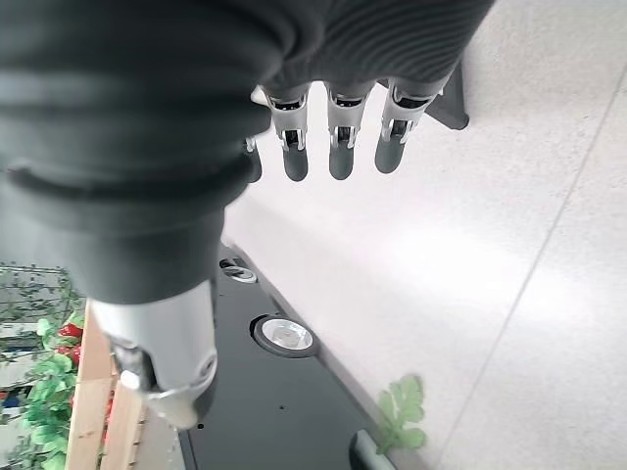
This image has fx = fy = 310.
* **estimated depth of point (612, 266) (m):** 0.380
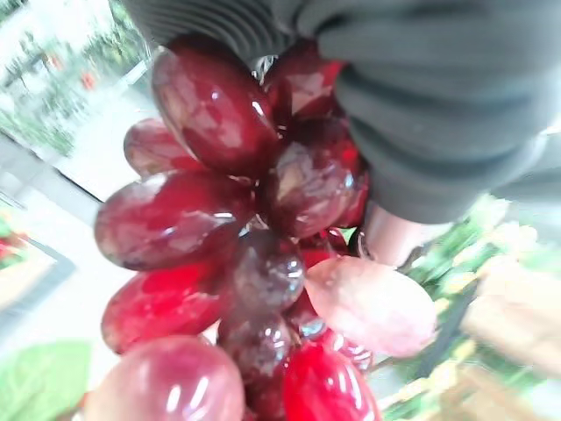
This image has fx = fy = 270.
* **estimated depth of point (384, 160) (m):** 0.068
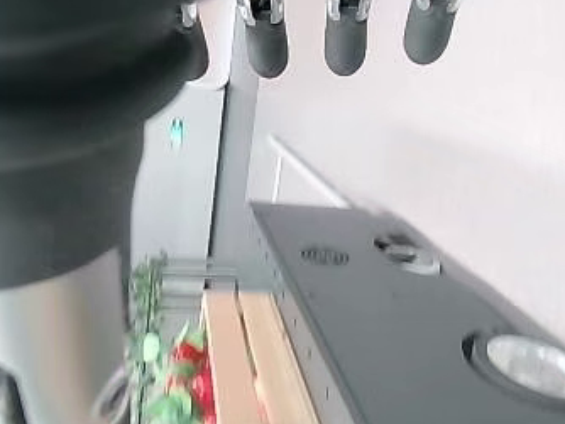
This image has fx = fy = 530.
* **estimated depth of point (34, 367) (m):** 0.065
